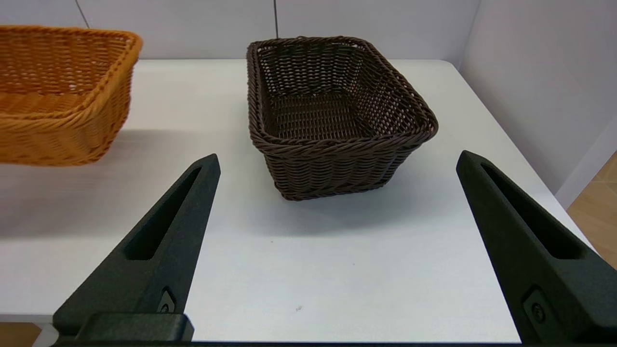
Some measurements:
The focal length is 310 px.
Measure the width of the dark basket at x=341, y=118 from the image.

19.4 centimeters

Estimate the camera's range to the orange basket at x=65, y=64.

42.9 centimeters

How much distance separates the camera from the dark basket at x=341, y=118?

48.7 centimeters

